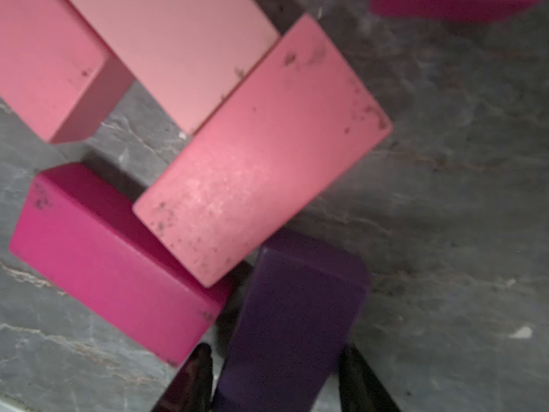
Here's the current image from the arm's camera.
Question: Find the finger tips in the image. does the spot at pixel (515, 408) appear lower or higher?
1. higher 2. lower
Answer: 2. lower

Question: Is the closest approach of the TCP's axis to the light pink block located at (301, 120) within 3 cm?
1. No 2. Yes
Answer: 1. No

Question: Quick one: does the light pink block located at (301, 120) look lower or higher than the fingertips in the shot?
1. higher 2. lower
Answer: 1. higher

